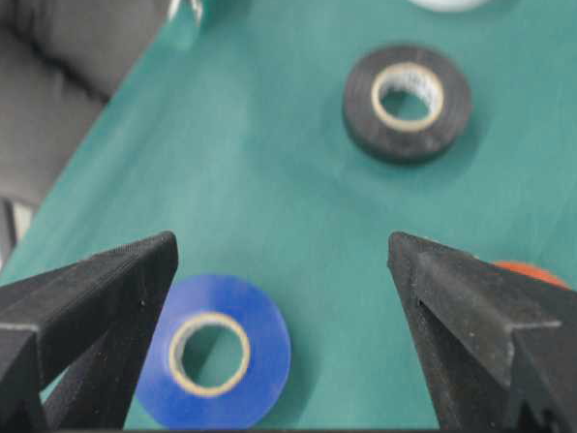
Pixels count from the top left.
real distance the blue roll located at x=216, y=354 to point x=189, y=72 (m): 0.15
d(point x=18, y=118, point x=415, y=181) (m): 0.40
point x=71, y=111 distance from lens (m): 0.59
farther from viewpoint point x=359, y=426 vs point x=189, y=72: point x=189, y=72
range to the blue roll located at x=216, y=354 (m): 0.30
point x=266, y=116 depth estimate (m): 0.34
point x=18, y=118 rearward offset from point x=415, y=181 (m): 0.24
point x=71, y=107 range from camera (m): 0.59
